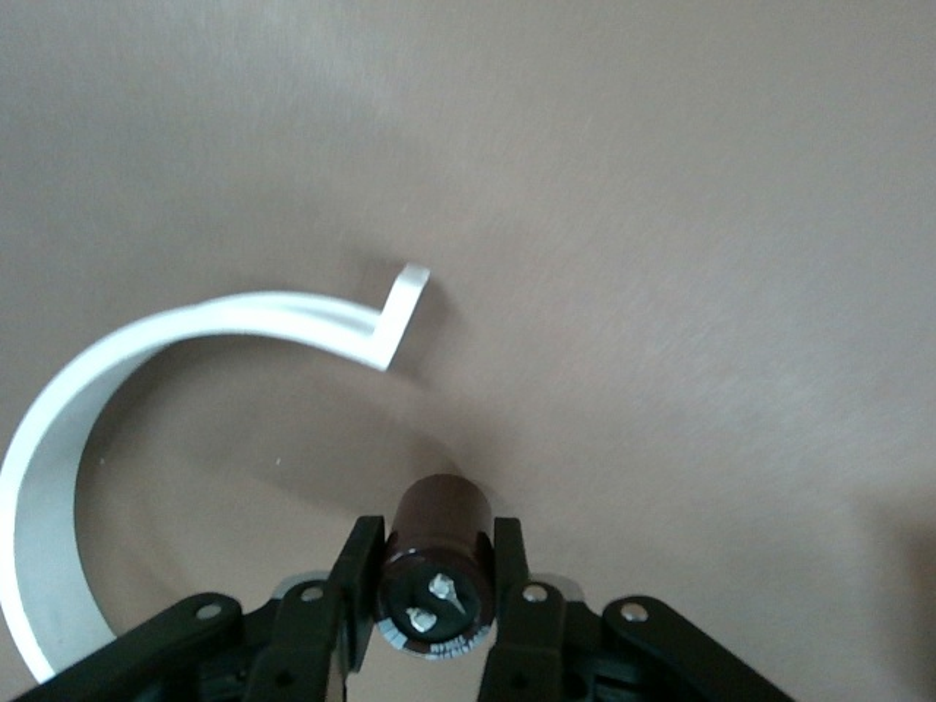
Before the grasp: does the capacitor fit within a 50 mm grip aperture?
Yes

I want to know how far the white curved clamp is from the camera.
170 mm

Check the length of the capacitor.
50 mm

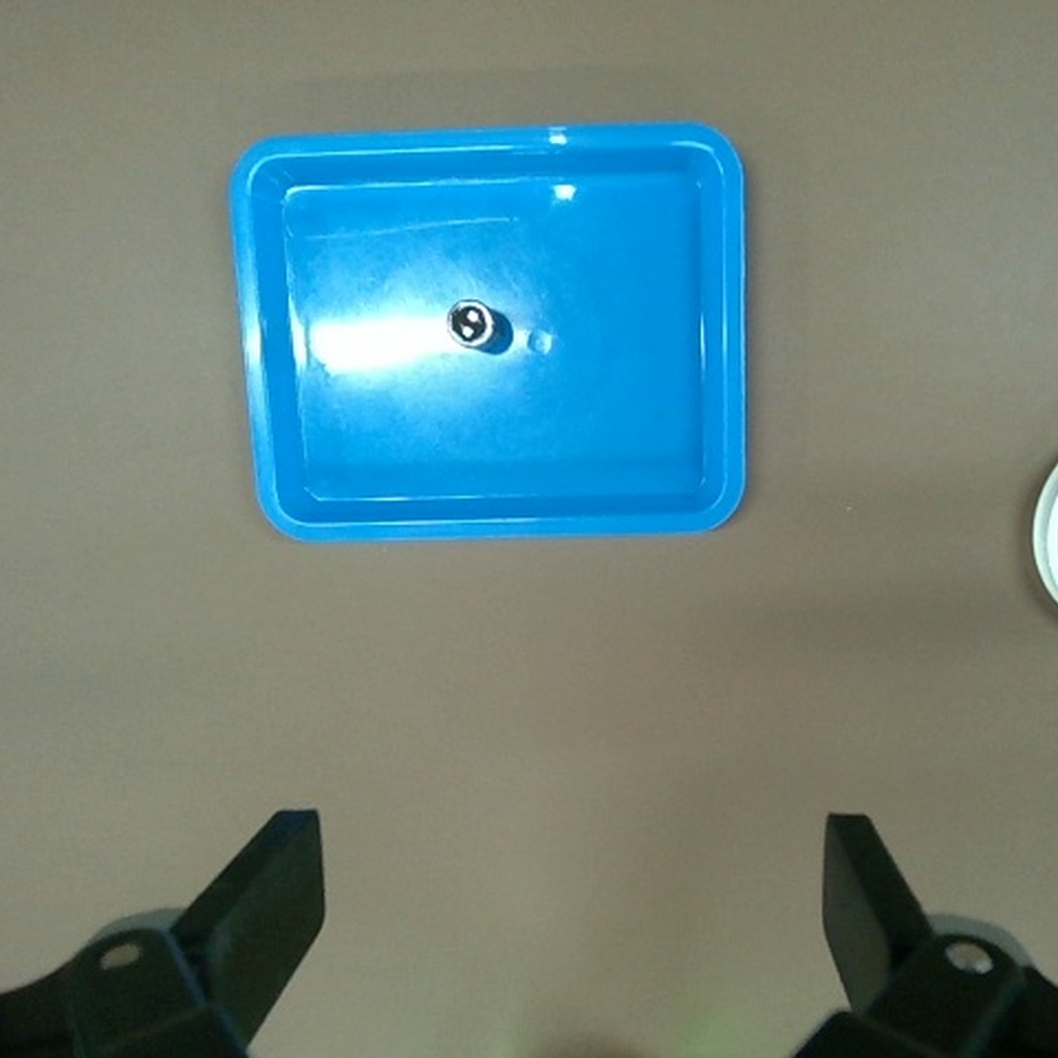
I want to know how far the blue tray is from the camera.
604 mm

